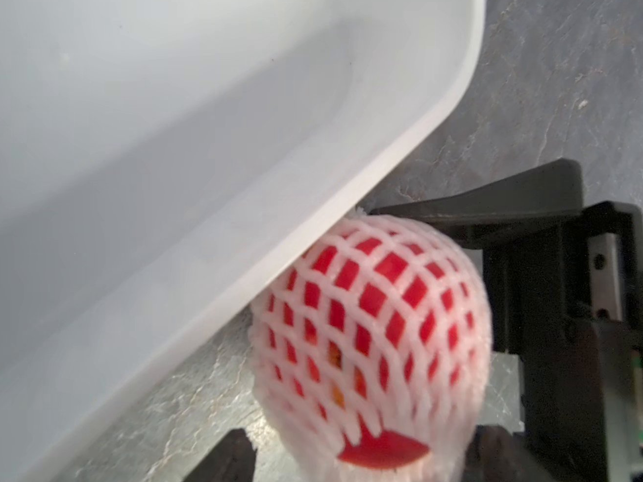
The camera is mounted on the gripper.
How should the TCP move, along its own three axes, to reach the white tub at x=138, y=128? A rough figure will do.
Left: 8 cm, up: 7 cm, forward: 6 cm.
